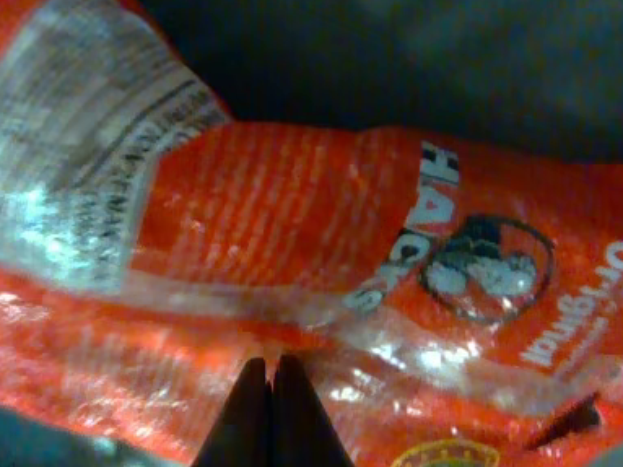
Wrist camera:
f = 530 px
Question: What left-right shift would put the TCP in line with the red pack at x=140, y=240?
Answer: Left: 0.7 inches

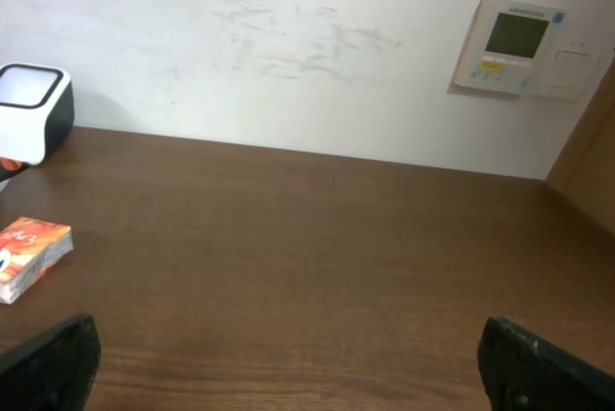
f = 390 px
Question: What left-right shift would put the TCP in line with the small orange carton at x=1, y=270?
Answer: Left: 8.3 inches

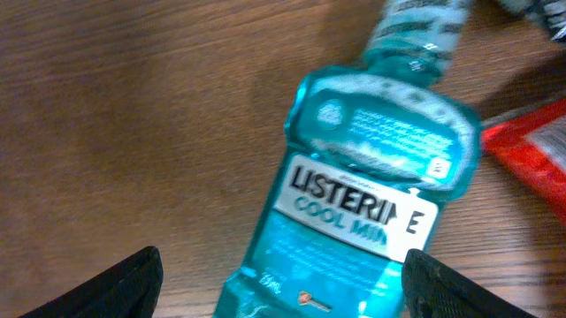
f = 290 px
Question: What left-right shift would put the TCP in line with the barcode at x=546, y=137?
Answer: Right: 3.8 inches

